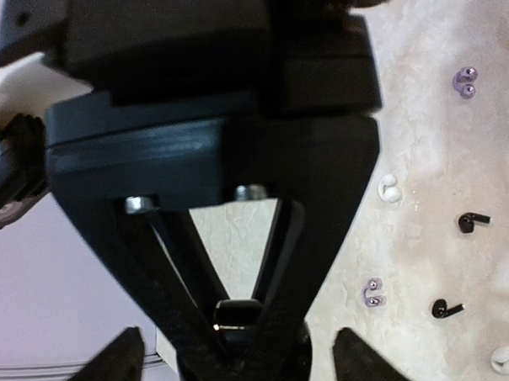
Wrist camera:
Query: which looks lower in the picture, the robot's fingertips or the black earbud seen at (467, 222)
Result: the robot's fingertips
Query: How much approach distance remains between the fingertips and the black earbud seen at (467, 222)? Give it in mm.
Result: about 105 millimeters
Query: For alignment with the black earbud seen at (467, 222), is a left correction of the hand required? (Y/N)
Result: N
